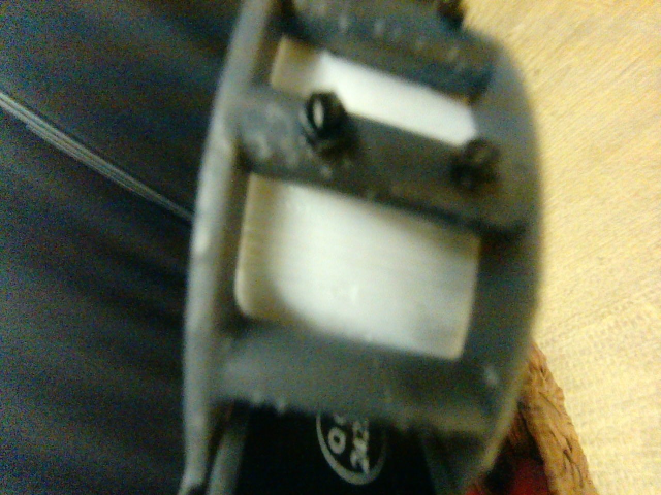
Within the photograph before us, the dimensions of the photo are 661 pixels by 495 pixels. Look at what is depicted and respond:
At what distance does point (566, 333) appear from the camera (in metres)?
0.175

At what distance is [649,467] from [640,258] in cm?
9.4

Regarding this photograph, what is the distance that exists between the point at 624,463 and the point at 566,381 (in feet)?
0.130

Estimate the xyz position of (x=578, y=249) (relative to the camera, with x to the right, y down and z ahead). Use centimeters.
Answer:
(15.8, 1.2, 18.4)

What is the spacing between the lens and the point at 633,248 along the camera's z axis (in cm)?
16.2

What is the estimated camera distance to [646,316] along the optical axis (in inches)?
5.87

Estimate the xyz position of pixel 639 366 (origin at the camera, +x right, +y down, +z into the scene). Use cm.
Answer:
(15.5, 6.3, 14.4)

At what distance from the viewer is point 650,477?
126 millimetres

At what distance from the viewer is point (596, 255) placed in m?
0.176

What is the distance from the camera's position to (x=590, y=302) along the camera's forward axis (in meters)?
0.170

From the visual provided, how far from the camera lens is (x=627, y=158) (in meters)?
0.178

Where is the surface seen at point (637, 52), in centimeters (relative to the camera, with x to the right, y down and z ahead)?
(20.5, -10.9, 19.0)

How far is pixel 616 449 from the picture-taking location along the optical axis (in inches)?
5.53

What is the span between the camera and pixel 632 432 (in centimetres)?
13.8
